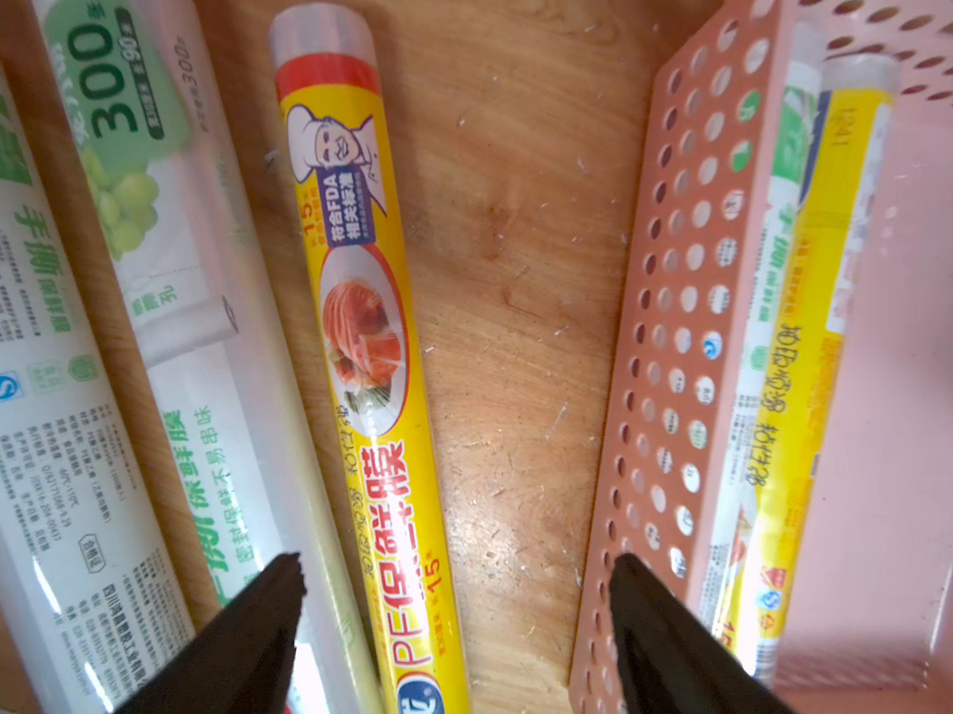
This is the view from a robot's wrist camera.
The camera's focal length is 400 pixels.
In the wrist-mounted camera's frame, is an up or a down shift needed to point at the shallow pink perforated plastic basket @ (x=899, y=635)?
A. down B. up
A
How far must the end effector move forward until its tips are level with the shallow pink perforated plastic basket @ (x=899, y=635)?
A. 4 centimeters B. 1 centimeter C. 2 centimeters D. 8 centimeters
D
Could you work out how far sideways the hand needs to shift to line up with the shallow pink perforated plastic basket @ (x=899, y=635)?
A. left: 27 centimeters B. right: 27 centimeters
B
